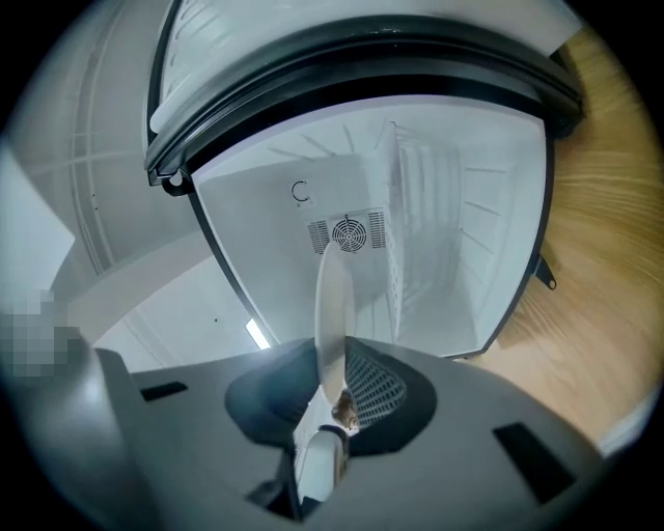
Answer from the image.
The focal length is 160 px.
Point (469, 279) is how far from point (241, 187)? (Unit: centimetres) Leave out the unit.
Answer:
45.8
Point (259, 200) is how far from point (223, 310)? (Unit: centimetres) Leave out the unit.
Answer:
293.8
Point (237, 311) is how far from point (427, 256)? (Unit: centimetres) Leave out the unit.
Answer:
324.9
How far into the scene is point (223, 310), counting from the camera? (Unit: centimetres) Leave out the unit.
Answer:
238.6
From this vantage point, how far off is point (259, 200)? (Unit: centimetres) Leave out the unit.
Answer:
25.8
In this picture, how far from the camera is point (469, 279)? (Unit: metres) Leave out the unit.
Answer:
0.266
